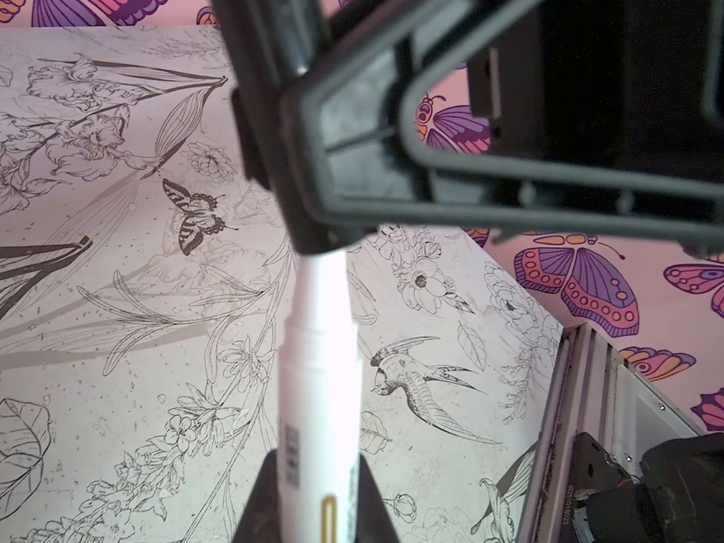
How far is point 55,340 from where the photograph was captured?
0.251 metres

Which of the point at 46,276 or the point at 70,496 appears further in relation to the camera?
the point at 46,276

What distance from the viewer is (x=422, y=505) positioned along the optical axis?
0.342m

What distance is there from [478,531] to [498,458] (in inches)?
2.97

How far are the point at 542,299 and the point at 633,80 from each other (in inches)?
25.90

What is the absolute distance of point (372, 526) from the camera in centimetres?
7.1

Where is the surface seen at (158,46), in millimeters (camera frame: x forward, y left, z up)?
(493, 281, 290)

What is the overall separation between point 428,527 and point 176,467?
206 mm

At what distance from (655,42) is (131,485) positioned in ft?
0.991

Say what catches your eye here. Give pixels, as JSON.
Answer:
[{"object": "black pen cap", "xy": [272, 35]}, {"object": "white pen", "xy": [321, 395]}]

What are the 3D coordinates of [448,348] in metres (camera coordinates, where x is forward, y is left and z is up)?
(0.465, -0.094, -0.081)

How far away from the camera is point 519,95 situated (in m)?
0.087

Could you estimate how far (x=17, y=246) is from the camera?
268mm

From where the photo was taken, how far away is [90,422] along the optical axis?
240mm

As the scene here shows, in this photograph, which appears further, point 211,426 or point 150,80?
point 150,80

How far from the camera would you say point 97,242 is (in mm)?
304

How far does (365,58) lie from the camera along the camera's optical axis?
44mm

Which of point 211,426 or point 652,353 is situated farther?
point 652,353
